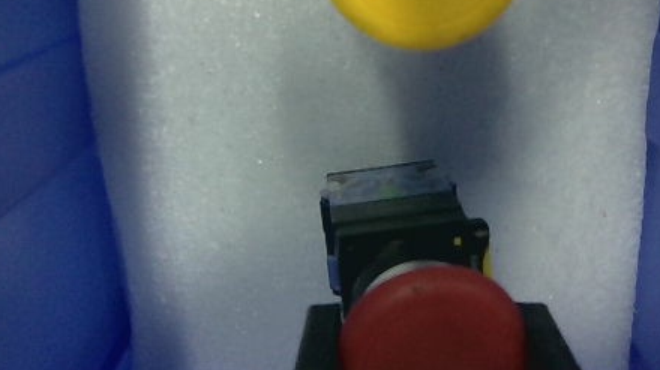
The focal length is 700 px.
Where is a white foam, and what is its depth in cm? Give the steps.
Position in the image: (236, 89)
Edges: (87, 71), (647, 71)
Size in the image = 647 - 87 = 560 px
True size ≈ 16.4 cm
Distance from the camera = focal length × true size / size in the image = 700 × 16.4 / 560 = 20.5 cm
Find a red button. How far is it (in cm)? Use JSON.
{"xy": [432, 340], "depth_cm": 13.6}
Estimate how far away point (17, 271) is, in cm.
16.6
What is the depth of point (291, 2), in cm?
19.7
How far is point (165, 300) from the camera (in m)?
0.217
